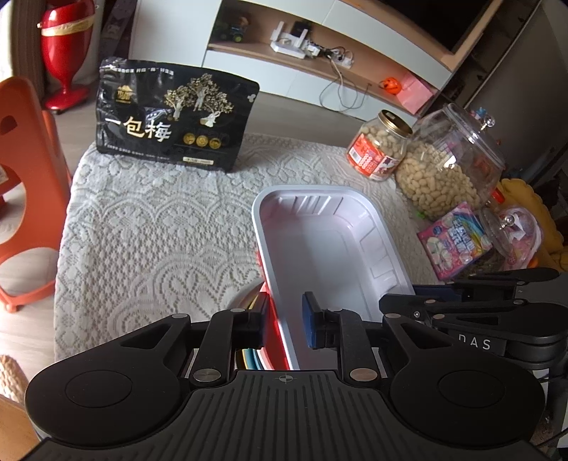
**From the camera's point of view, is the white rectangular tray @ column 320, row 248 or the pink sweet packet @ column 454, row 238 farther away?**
the pink sweet packet

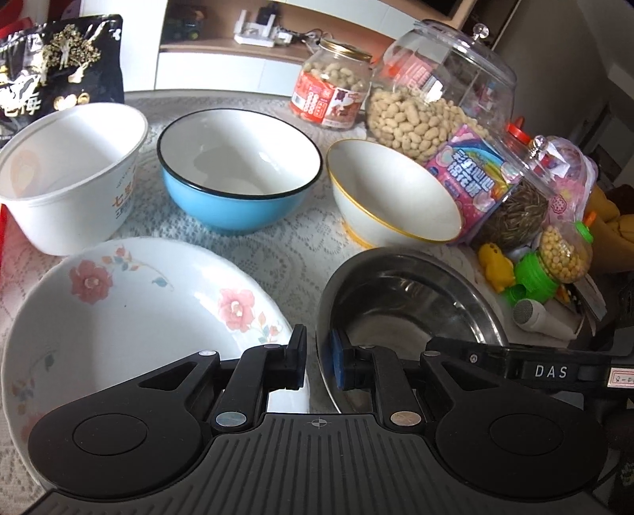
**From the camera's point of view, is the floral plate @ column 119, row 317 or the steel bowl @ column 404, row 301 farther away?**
the steel bowl

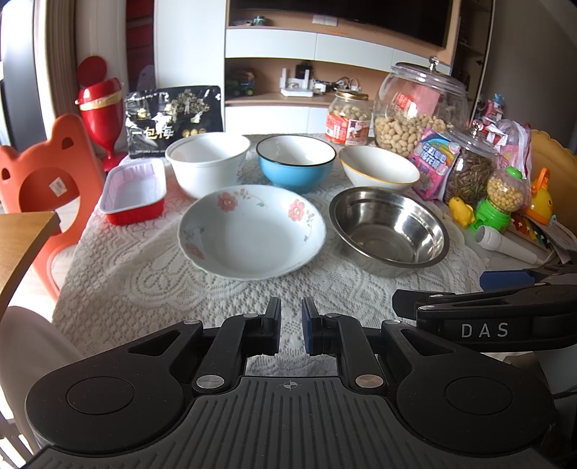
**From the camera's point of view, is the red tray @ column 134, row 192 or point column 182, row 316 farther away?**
the red tray @ column 134, row 192

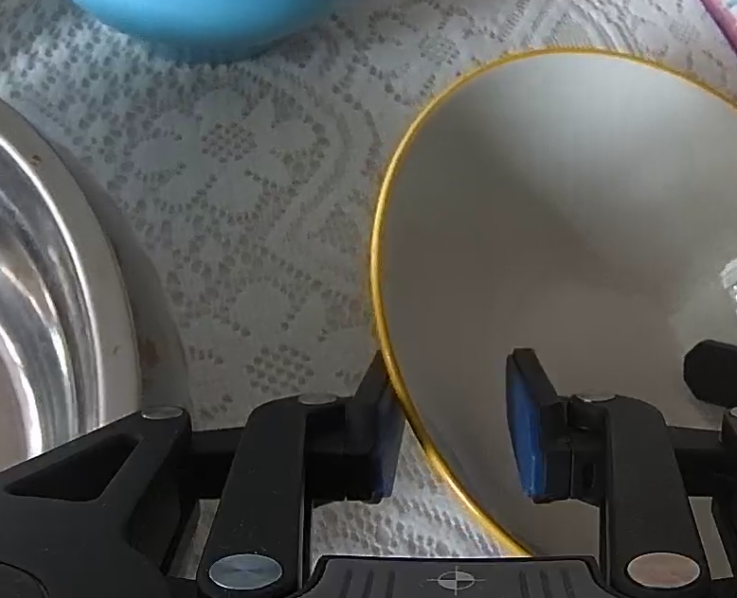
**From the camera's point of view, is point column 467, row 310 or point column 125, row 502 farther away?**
point column 467, row 310

